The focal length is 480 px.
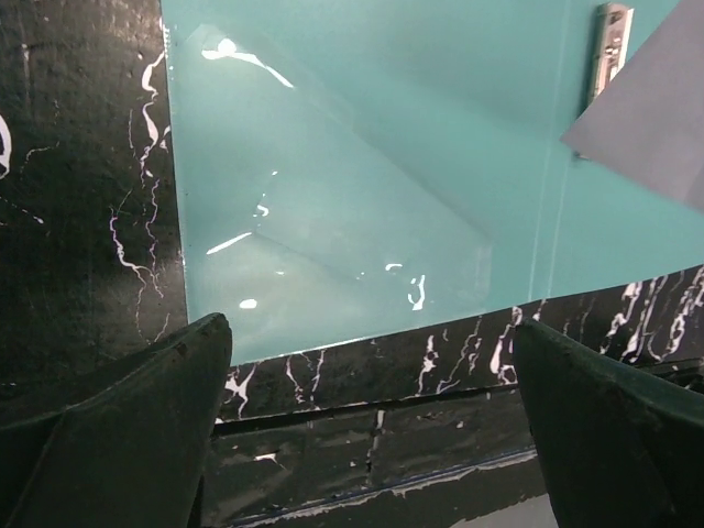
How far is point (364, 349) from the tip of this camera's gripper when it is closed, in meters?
0.143

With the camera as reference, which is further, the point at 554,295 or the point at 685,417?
the point at 554,295

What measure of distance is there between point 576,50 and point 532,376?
0.839 ft

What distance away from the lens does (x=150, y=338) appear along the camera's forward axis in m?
0.228

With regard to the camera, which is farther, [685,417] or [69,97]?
[69,97]

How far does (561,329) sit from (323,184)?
243 mm

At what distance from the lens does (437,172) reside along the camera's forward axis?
0.899 feet

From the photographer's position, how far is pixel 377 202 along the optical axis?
0.861ft

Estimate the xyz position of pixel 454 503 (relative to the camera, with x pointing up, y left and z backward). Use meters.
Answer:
(-0.190, -0.082, -0.371)

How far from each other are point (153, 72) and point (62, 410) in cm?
16.2

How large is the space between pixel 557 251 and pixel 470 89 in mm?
142

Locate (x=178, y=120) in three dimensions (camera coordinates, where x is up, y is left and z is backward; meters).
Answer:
(0.061, 0.074, -0.208)

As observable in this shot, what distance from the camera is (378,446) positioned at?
0.320 m

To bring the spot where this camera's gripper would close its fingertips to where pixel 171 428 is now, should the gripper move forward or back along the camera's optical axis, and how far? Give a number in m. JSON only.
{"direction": "back", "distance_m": 0.040}

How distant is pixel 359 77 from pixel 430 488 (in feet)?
0.954

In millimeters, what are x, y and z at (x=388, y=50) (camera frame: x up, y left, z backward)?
(108, -19, -241)

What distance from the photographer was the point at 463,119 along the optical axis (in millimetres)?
272

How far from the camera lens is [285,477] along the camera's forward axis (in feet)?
0.955

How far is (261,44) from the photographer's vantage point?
0.700 ft

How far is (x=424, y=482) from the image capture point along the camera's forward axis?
34.7 centimetres

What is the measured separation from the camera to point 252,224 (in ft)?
0.771

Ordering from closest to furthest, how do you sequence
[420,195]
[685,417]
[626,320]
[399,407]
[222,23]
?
[685,417] → [222,23] → [420,195] → [399,407] → [626,320]

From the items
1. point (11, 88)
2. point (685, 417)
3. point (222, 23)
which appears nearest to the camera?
point (685, 417)

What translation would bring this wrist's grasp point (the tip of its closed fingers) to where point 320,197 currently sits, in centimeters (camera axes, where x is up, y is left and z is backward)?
(5.3, 2.2, -9.7)

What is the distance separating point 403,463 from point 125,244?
0.237 metres

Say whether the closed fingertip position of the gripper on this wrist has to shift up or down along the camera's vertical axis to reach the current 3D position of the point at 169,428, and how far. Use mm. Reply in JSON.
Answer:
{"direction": "down", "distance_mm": 18}
